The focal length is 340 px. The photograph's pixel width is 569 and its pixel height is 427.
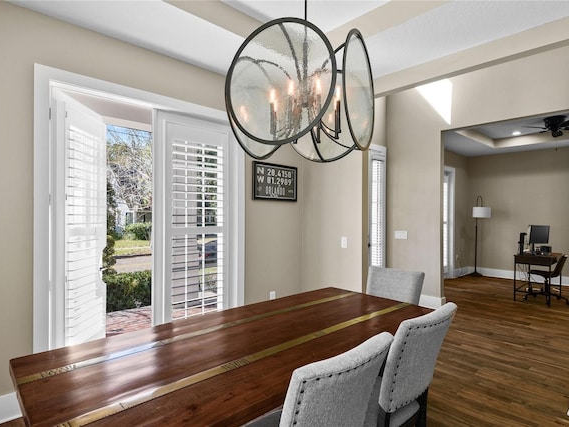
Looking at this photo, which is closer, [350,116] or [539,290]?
[350,116]

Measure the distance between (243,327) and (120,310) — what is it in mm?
4460

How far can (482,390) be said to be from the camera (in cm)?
248

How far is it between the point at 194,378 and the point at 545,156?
7911mm

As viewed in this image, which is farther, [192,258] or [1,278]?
[192,258]

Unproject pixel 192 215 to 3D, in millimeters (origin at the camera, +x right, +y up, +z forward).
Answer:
(-828, -18, 3075)

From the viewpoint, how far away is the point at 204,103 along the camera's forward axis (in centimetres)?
315

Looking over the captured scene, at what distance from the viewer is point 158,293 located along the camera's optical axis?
9.46 feet

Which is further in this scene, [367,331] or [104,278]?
[104,278]

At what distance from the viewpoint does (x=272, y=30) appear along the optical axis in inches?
54.1

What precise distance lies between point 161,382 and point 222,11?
231cm

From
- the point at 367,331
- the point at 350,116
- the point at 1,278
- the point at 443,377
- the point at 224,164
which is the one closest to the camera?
the point at 350,116

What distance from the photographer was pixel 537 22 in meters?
2.23

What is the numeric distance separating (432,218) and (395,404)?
12.6 feet

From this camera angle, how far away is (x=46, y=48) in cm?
228

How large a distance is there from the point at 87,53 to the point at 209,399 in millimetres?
2494

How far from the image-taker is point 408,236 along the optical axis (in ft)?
16.4

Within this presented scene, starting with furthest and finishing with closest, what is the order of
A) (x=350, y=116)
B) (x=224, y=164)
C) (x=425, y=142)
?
1. (x=425, y=142)
2. (x=224, y=164)
3. (x=350, y=116)

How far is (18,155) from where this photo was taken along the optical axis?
2.19m

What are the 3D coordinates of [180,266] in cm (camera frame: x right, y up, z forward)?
(-91, -47, 301)

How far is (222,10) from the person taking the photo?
236cm

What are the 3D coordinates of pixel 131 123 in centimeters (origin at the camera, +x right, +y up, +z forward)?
(-219, 129, 490)

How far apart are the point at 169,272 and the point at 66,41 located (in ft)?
6.07
